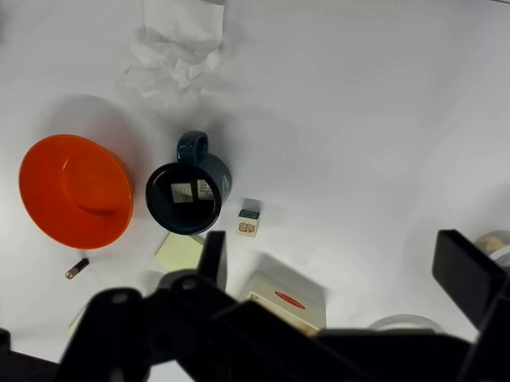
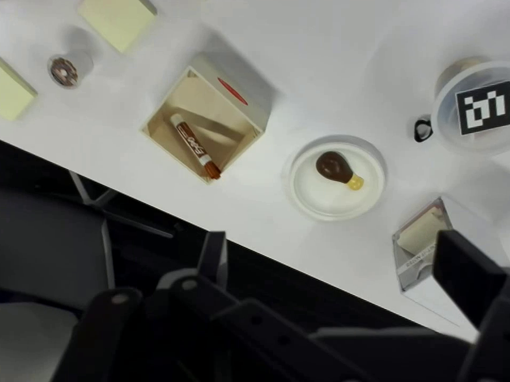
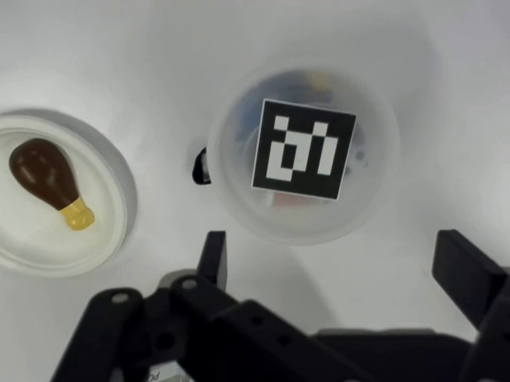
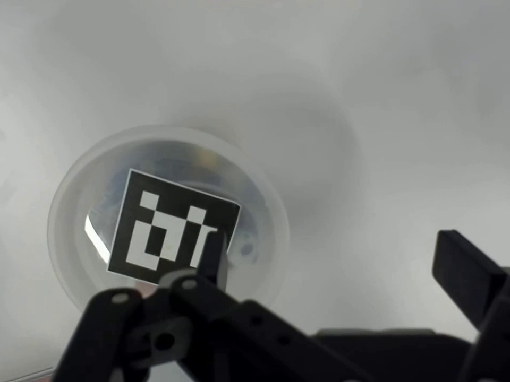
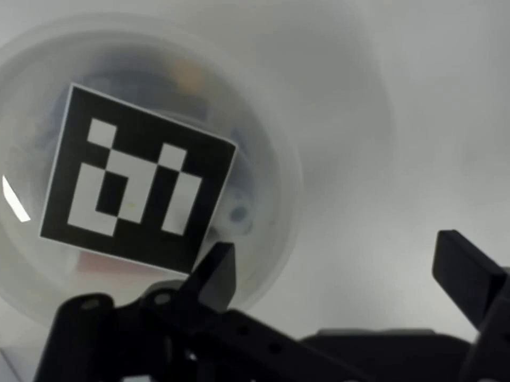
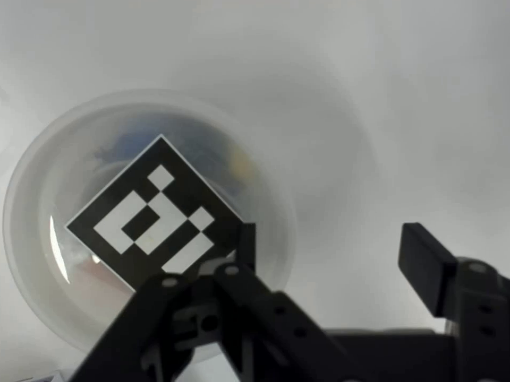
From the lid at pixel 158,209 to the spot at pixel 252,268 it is 5.9 centimeters.
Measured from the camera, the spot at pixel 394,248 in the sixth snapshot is 25.7 centimeters away.
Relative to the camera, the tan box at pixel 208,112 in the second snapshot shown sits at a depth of 59.8 centimeters.
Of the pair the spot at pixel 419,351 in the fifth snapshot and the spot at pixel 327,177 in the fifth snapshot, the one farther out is the spot at pixel 327,177 in the fifth snapshot.
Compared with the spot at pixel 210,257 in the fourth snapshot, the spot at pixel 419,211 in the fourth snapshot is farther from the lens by 14.5 centimeters.
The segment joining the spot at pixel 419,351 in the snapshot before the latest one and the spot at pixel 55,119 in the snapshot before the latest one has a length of 19.9 centimeters.
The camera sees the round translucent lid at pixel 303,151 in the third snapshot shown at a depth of 24.2 centimeters.
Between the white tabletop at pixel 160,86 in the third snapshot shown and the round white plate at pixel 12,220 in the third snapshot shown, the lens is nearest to the white tabletop.
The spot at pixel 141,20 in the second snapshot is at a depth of 52.5 centimeters.
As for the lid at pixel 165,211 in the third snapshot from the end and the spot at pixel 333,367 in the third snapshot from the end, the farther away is the lid at pixel 165,211 in the third snapshot from the end.
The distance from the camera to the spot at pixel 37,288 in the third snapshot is 39.1 centimeters.
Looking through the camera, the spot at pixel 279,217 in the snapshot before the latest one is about 22.9 centimeters away.
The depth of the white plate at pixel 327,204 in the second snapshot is 66.4 centimeters.
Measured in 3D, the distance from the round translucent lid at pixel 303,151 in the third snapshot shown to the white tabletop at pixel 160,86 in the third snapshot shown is 13.6 centimeters.
